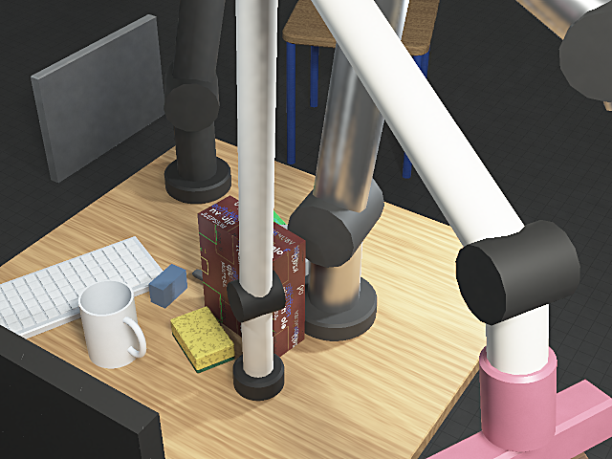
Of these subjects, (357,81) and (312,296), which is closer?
(357,81)

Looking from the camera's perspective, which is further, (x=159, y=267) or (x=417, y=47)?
(x=417, y=47)

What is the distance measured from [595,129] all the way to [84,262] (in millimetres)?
2195

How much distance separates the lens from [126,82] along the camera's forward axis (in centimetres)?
295.8

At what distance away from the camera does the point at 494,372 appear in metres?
0.623

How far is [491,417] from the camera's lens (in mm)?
642

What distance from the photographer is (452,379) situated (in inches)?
51.03

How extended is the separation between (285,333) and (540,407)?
70.9cm

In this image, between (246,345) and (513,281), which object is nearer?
(513,281)

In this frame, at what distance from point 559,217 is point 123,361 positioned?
1.775 meters

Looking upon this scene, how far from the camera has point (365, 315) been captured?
135.0 cm

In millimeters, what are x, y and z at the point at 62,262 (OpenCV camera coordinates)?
(-398, 54, 1474)

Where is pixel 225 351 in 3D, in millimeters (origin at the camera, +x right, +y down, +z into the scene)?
(-117, 176, 1302)

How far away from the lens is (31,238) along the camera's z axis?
2.628 meters

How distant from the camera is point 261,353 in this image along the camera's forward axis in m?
1.221

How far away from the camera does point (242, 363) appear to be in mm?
1268

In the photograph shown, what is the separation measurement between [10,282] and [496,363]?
3.298 ft
